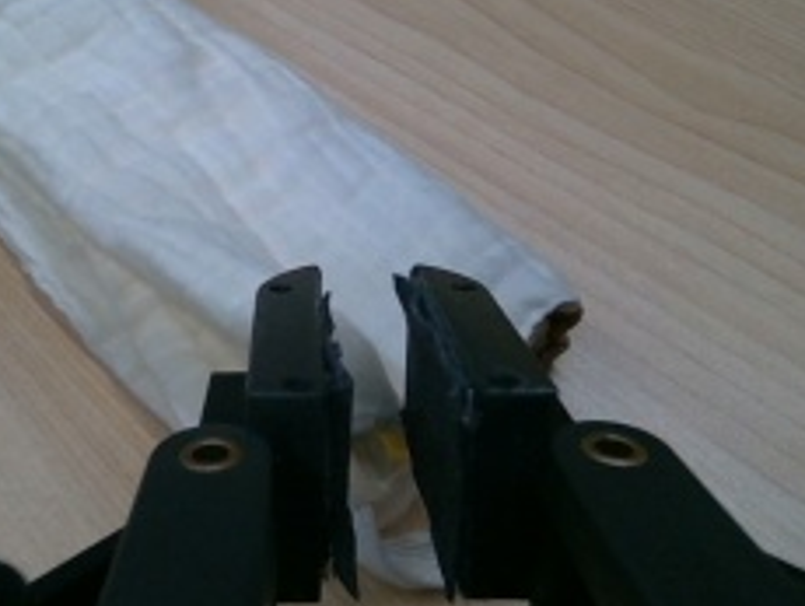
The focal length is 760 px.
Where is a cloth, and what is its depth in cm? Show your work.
Pixel: (85, 138)
Endpoints: (36, 283), (226, 28)
Size in the image = √((226 - 36)² + (283 - 28)²) = 318 px
Real size ≈ 7.3 cm
Depth = focal length × real size / size in the image = 760 × 7.3 / 318 = 17.4 cm
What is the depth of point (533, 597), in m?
0.075
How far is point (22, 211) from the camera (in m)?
0.173
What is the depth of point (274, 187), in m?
0.152
